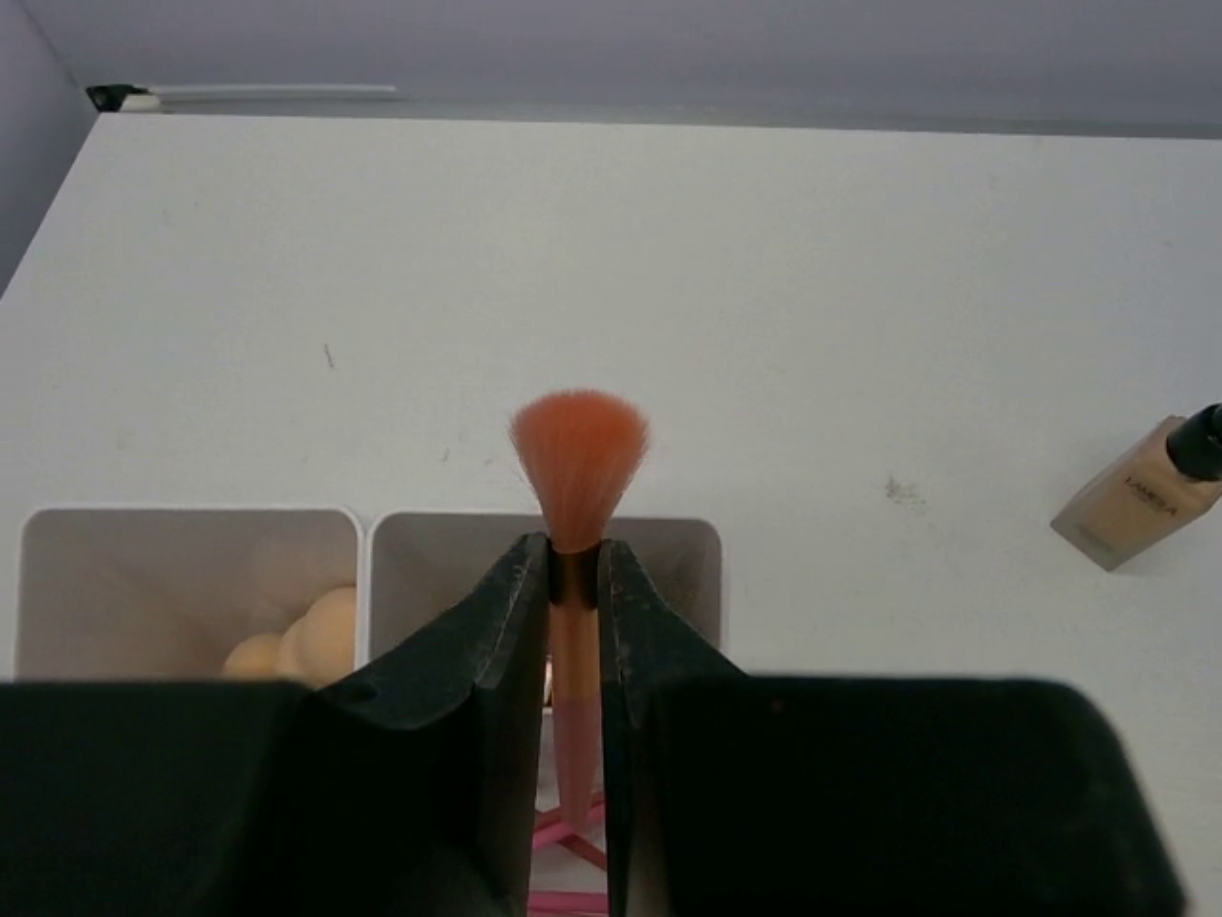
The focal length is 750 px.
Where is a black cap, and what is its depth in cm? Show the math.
Position in the image: (1194, 444)
Edges: (1194, 415), (1194, 478)
Apparent span = 478 - 415 = 63 px
Actual span: about 2.3 cm
Depth = focal length * actual span / apparent span = 750 * 2.3 / 63 = 27.4 cm
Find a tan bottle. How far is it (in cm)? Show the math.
Position in the image: (1165, 482)
Edges: (1124, 453), (1183, 524)
Apparent span = sqrt((1183 - 1124)^2 + (524 - 453)^2) = 92 px
Actual span: about 3.4 cm
Depth = focal length * actual span / apparent span = 750 * 3.4 / 92 = 27.7 cm
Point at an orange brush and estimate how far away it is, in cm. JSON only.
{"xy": [579, 440], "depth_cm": 13.3}
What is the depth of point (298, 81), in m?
0.505
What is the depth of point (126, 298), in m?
0.410
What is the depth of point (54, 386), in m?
0.382
